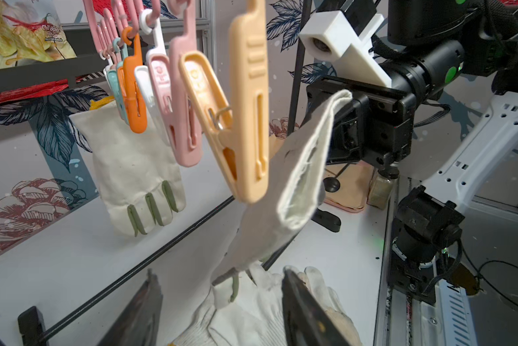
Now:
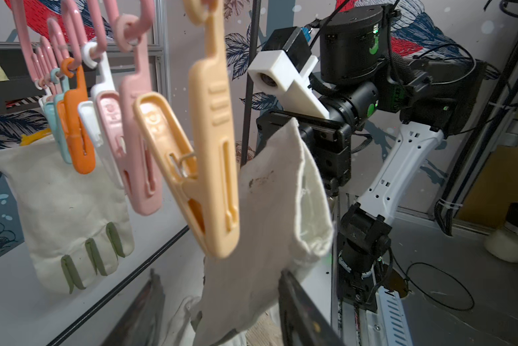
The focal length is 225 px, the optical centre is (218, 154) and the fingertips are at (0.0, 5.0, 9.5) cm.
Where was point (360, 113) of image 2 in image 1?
[434, 79]
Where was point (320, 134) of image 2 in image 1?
[377, 104]
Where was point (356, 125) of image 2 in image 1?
[428, 93]
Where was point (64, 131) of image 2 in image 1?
[123, 95]
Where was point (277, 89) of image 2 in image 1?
[330, 54]
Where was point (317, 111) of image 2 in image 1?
[376, 78]
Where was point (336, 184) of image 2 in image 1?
[391, 159]
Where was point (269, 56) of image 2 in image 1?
[323, 19]
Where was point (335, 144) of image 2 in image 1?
[394, 116]
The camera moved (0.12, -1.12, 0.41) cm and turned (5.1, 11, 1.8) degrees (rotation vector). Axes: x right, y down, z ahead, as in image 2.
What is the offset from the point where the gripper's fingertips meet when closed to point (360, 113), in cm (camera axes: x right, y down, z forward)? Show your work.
In image 1: (434, 79)
Lens distortion: small, but non-square pixels can throw off triangulation
Depth by eye ≈ 24.9 cm
Right of the camera ≈ 15.7 cm
Down from the camera ≈ -4.2 cm
Offset = (right, down, depth) - fingertips = (15.7, -4.2, 24.9) - (0.0, 5.0, 9.5) = (15.7, -9.2, 15.4) cm
Is that point where the fingertips would close? no
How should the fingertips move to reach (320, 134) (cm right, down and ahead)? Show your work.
In image 1: (377, 104)
Lens distortion: small, but non-square pixels can throw off triangulation
Depth by eye ≈ 22.1 cm
Right of the camera ≈ 10.0 cm
Down from the camera ≈ -1.8 cm
Offset = (right, down, depth) - fingertips = (10.0, -1.8, 22.1) - (0.0, 5.0, 9.5) = (10.0, -6.8, 12.6) cm
Is that point where the fingertips would close? no
